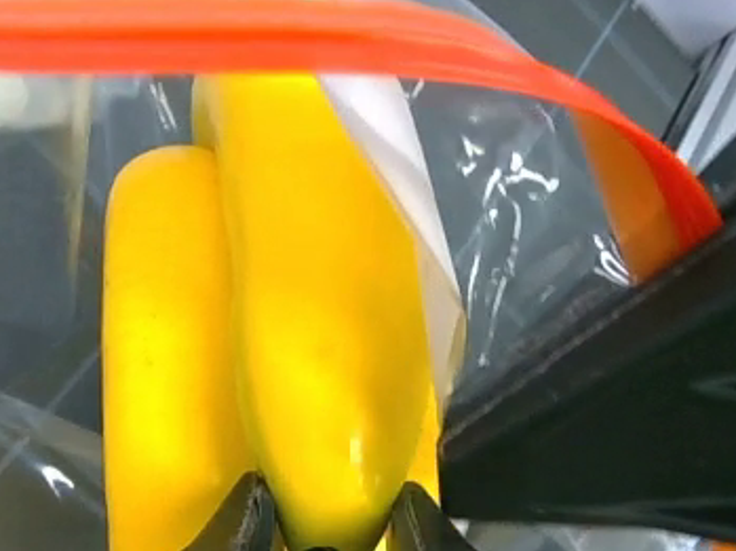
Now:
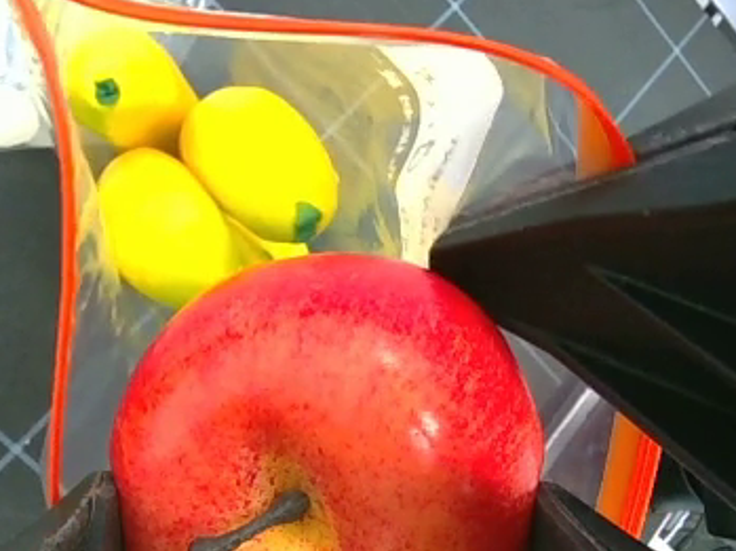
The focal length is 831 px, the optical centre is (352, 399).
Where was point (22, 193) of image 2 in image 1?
[1, 184]
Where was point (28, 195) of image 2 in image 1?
[8, 186]
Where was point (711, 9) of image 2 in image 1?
out of view
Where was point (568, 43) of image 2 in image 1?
[508, 26]
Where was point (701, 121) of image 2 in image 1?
moved
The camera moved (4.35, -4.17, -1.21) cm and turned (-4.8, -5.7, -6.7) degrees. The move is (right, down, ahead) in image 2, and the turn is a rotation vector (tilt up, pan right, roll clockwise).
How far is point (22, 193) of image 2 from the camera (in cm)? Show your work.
Match in image 1: (1, 184)
Lens distortion: small
Without the rotation = (1, 184) rotated by (4.8, 5.7, 6.7) degrees = (117, 82)
Parallax in y = 82 − 193 = -111 px
Pixels from centre = 82 − 399 = -317 px
Depth = (focal length × move down − pixels from centre × move ahead) ÷ parallax = (831 × (-4.17) − (-317) × (-1.21)) ÷ (-111) = (-3465.27 − 383.57) ÷ (-111) = -3848.84 ÷ (-111) = 34.7 cm
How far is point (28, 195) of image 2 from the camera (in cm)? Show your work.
Match in image 1: (8, 186)
Lens distortion: small
Without the rotation = (8, 186) rotated by (4.8, 5.7, 6.7) degrees = (124, 85)
Parallax in y = 85 − 195 = -110 px
Pixels from centre = 85 − 399 = -314 px
Depth = (focal length × move down − pixels from centre × move ahead) ÷ parallax = (831 × (-4.17) − (-314) × (-1.21)) ÷ (-110) = (-3465.27 − 379.94) ÷ (-110) = -3845.21 ÷ (-110) = 35.0 cm
